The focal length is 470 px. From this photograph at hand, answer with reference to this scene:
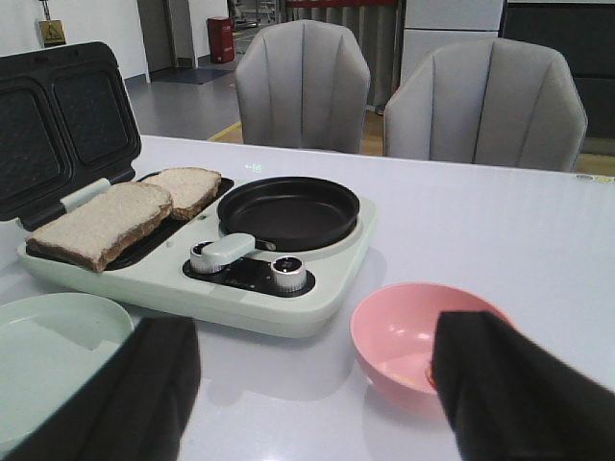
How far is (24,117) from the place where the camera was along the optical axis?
52.5 centimetres

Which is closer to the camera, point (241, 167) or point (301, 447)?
point (301, 447)

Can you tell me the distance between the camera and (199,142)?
100.3 cm

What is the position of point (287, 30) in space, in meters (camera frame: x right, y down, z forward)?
(-0.063, -0.694, 1.745)

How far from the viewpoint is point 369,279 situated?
0.543 metres

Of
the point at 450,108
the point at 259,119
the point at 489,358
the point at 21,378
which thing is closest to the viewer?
the point at 489,358

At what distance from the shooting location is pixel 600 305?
0.496 metres

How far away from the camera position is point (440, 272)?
55.5cm

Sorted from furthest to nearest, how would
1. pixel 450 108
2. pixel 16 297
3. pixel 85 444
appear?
1. pixel 450 108
2. pixel 16 297
3. pixel 85 444

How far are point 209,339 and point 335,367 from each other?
0.415 ft

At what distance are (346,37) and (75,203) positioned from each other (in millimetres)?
1364

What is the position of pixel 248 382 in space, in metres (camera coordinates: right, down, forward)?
(-0.049, 0.141, 0.410)

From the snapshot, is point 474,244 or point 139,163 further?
point 139,163

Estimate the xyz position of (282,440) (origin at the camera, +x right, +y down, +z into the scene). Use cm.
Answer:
(-1.7, 16.7, 35.9)

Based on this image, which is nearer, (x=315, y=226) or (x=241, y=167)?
(x=315, y=226)

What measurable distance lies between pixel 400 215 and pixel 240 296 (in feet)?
1.108

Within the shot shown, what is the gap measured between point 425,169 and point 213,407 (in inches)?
23.49

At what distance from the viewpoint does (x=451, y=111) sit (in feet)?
4.180

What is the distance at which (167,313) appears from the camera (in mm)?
484

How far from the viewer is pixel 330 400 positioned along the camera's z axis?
0.391m

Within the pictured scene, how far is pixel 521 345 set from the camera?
0.086m
